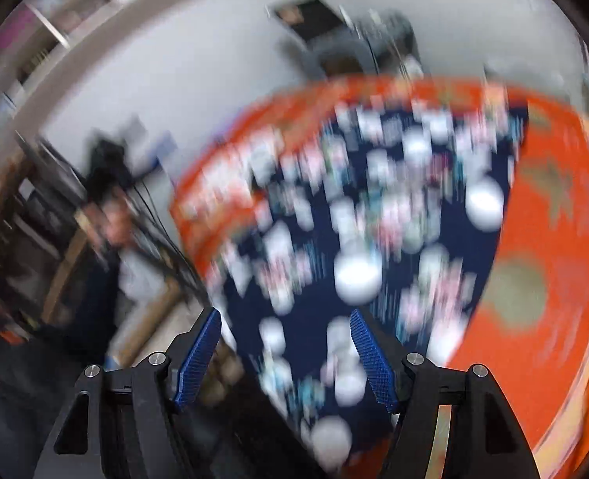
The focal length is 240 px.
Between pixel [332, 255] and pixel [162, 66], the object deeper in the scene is pixel [162, 66].
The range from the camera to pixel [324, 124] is 19.8 inches.
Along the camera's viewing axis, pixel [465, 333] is 6.2 inches out.
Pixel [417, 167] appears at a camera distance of 11.3 inches.
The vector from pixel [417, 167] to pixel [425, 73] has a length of 42.7 inches.
